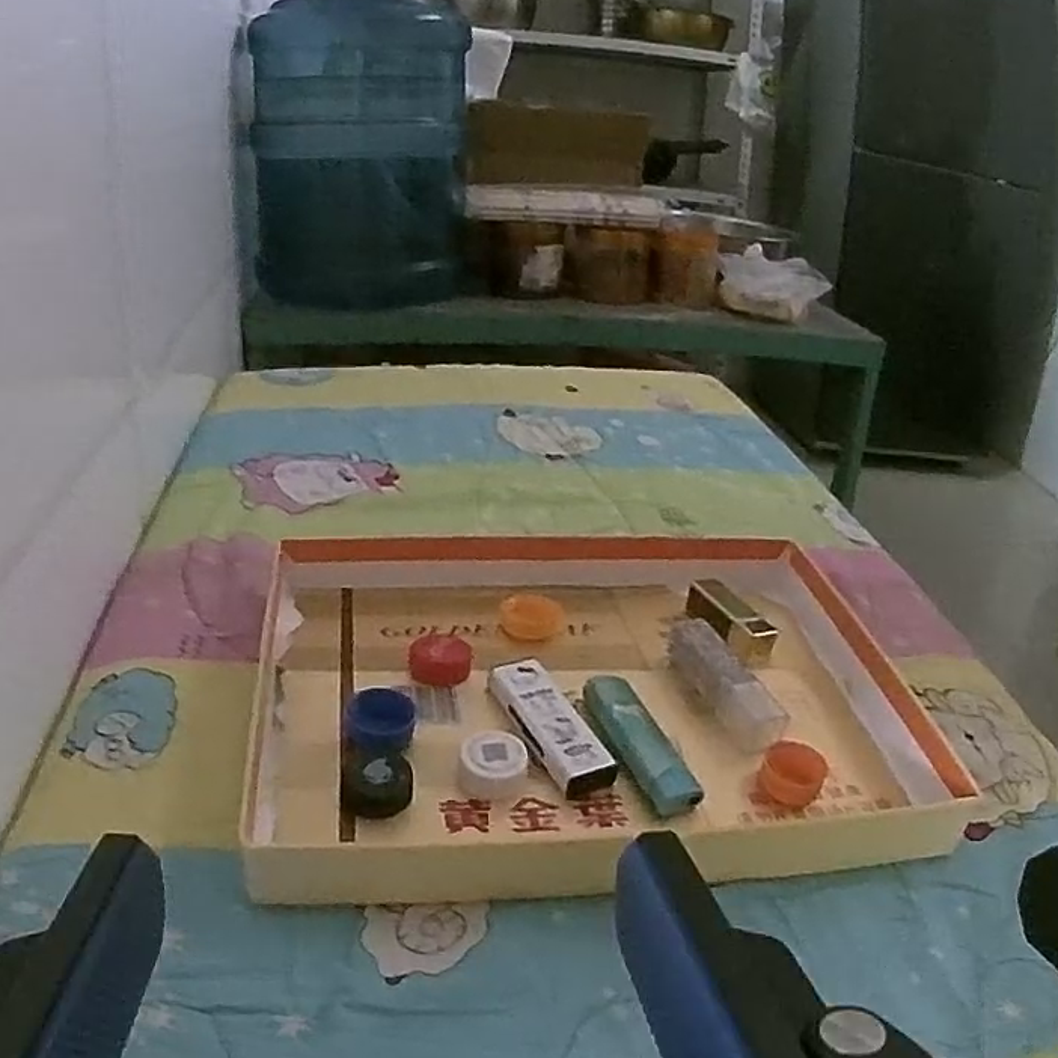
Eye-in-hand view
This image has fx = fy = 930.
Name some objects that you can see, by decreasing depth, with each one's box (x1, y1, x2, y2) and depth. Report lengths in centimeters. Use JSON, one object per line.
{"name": "orange bottle cap", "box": [500, 592, 567, 645], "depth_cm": 47.9}
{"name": "red bottle cap", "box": [407, 634, 473, 687], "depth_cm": 43.0}
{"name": "clear plastic bottle", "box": [668, 616, 790, 752], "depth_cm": 42.7}
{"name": "teal tube", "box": [582, 677, 704, 818], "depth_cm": 40.2}
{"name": "blue bottle cap", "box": [344, 687, 417, 754], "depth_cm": 39.9}
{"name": "orange bottle cap", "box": [755, 740, 829, 809], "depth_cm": 37.7}
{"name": "white bottle cap", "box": [460, 731, 531, 799], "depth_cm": 37.6}
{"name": "black bottle cap", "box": [341, 752, 414, 820], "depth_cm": 36.7}

